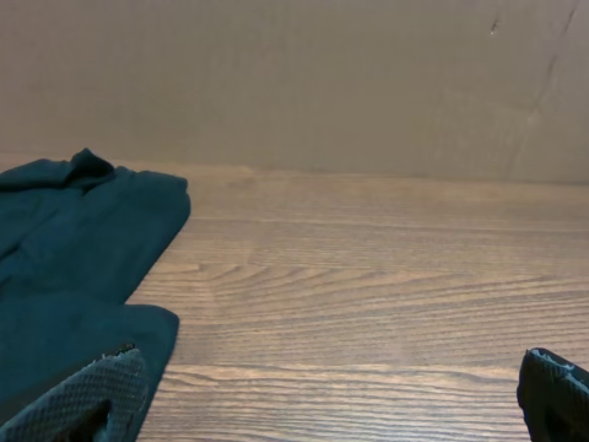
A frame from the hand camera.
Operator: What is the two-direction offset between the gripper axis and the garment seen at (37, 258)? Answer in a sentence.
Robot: In the tool frame, pointing the fingers straight at the garment seen at (37, 258) calls for a shift of 270mm to the left and 116mm down.
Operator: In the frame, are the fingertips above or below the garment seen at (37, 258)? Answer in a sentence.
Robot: In the frame, the fingertips are below the garment seen at (37, 258).
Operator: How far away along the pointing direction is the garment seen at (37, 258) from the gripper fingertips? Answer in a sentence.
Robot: In the pointing direction, the distance still to close between the jaws and the garment seen at (37, 258) is 238mm.
